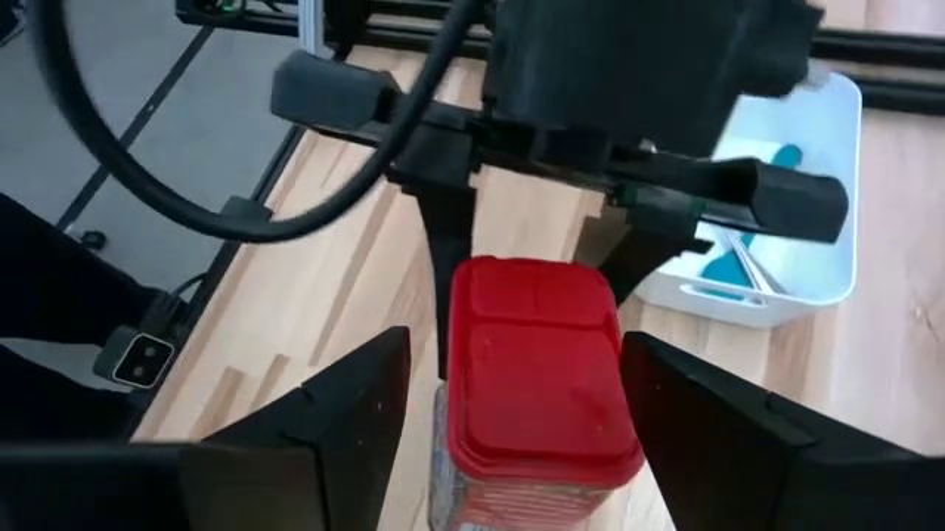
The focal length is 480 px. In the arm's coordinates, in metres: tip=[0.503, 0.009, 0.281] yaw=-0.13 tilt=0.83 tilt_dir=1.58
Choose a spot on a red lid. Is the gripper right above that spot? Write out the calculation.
Red lid: at (539, 412)
Going straight down, the gripper lands at: (523, 364)
Error right in the image ≈ 0.003 m
Error up in the image ≈ -0.012 m
Image right, in the arm's axes = (cos(yaw), sin(yaw)) = (cos(-0.13), sin(-0.13)) = (0.992, -0.130)
Image up, in the arm's axes = (-sin(yaw), cos(yaw)) = (0.130, 0.992)
Move = error right * image right + error up * image up = 0.003 * (0.992, -0.130) + (-0.012) * (0.130, 0.992) = (0.001, -0.012) m
Target = tip + move = (0.503, 0.009) + (0.001, -0.012) = (0.504, -0.003) m
Length of the move = sqrt(0.001^2 + (-0.012)^2) = 0.012 m
Lined up (within 0.02 m)? 0.012 < 0.02, so yes
